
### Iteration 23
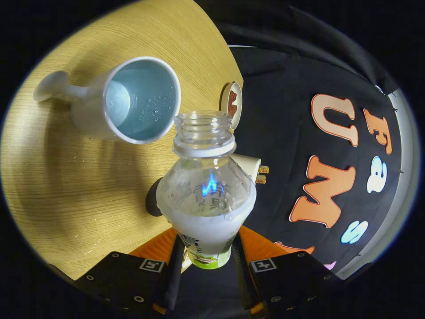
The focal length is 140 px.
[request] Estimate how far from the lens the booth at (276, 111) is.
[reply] 25.8 inches
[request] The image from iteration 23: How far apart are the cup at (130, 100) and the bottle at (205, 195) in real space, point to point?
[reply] 6.3 inches
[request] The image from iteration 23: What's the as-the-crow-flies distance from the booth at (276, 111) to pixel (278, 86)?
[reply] 8.0 inches

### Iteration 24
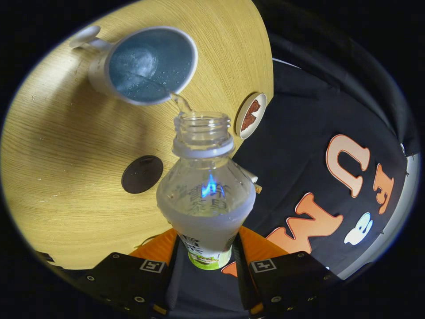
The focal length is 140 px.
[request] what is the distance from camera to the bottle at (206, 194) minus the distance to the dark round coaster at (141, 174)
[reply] -7.8 inches

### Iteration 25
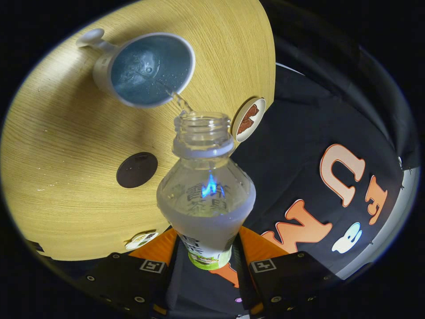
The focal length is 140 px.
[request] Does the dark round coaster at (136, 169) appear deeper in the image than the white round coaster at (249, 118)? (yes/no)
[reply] no
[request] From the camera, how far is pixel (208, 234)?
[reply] 3.0 inches
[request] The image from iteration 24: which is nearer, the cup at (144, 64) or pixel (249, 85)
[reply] the cup at (144, 64)

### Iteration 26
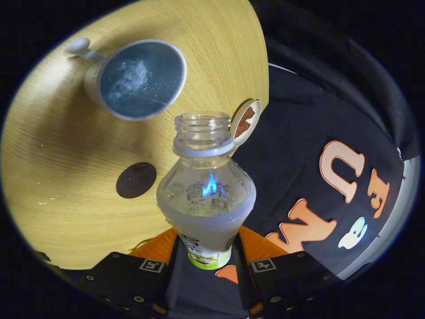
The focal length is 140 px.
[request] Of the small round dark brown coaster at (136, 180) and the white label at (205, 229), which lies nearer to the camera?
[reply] the white label

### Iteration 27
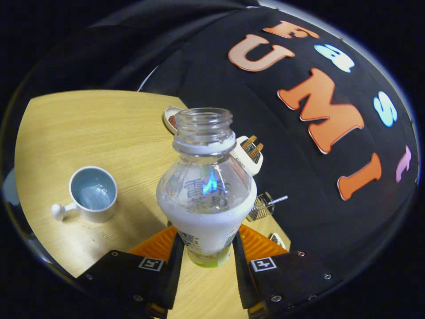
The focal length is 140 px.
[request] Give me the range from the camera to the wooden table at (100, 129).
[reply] 11.9 inches
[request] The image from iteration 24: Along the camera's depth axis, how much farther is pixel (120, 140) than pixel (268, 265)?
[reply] 5.2 inches
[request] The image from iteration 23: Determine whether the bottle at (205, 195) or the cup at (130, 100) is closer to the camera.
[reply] the bottle
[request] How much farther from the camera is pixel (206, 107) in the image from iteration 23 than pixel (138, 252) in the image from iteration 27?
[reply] 12.0 inches
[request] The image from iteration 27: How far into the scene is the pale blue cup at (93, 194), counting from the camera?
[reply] 7.7 inches
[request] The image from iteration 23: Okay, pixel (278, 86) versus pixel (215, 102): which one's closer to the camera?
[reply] pixel (215, 102)
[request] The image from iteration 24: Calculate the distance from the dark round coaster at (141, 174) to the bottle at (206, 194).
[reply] 9.6 inches
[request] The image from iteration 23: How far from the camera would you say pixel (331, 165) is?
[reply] 20.4 inches
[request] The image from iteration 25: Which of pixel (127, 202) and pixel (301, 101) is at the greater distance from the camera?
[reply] pixel (301, 101)
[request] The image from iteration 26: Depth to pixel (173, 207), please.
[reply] 3.0 inches
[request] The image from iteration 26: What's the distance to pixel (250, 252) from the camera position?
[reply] 3.2 inches
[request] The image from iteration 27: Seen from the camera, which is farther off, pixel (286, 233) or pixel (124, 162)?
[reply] pixel (286, 233)
